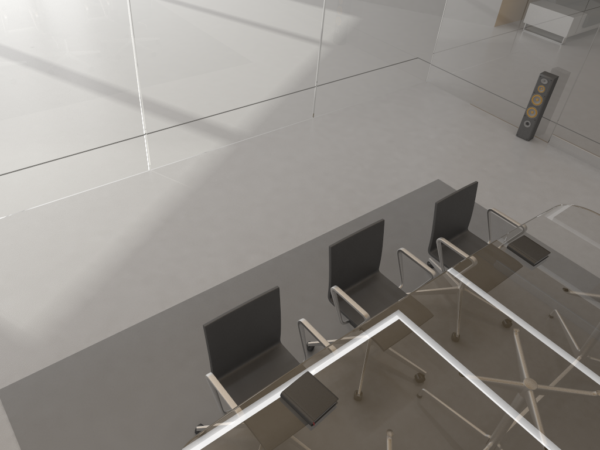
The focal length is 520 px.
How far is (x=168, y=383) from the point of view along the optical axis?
298 cm

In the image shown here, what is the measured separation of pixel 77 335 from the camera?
3191 mm

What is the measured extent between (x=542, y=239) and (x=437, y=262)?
0.96m

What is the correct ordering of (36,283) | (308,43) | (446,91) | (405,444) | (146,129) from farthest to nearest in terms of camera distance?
(446,91), (308,43), (146,129), (36,283), (405,444)

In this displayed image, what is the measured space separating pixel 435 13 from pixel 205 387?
489 cm

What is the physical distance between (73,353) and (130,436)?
677 mm

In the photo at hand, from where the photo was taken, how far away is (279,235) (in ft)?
13.3

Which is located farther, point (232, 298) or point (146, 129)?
point (146, 129)

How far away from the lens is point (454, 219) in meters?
3.40

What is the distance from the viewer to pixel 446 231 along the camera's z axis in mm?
3405

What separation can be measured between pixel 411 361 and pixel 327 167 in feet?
9.04

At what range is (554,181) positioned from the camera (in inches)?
195

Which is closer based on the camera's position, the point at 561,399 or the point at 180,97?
the point at 561,399

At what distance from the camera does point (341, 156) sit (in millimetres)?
5011

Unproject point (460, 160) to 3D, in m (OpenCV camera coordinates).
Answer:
(1.59, -0.64, 5.14)

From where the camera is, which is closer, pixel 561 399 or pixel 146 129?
pixel 561 399

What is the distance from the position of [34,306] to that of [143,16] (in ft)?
7.13

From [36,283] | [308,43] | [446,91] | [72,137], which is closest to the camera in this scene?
[36,283]

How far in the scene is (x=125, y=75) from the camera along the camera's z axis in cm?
395

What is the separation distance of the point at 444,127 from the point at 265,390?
4.23 metres

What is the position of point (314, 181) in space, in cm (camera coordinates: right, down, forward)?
(13, -39, 465)

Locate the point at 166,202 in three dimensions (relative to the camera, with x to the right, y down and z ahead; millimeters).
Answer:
(-1097, -185, 4259)

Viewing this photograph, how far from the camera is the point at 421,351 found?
2401 millimetres
